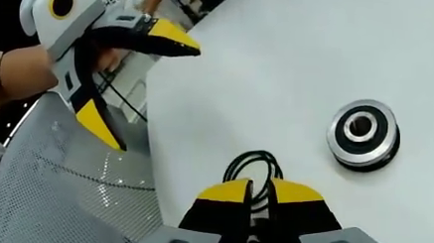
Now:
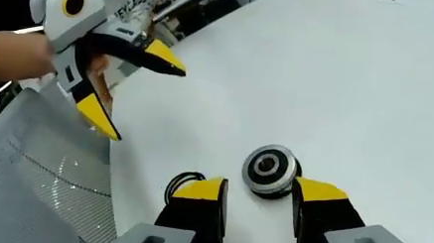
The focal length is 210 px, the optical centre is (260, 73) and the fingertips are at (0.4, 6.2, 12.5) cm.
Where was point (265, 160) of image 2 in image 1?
[358, 120]
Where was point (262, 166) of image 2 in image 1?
[354, 129]
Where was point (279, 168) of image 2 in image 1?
[377, 130]
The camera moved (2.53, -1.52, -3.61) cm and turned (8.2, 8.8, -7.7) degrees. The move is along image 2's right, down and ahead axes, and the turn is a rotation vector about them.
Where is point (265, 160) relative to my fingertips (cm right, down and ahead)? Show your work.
Same point in image 1: (358, 120)
Lens distortion: too large to triangulate
Estimated depth ≈ 15.1 cm
Right of the camera ≈ 0.4 cm
Down from the camera ≈ 6.6 cm
Offset = (right, down, depth) - fingertips = (0.4, 6.6, 15.1) - (0.4, 6.2, 12.5) = (0.0, 0.4, 2.6) cm
Between the fingers? no
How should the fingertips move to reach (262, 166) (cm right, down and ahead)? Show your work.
Same point in image 1: (354, 129)
Lens distortion: too large to triangulate
Estimated depth ≈ 14.8 cm
Right of the camera ≈ 0.2 cm
Down from the camera ≈ 7.0 cm
Offset = (right, down, depth) - fingertips = (0.2, 7.0, 14.8) - (0.4, 6.2, 12.5) = (-0.2, 0.8, 2.3) cm
Between the fingers? no
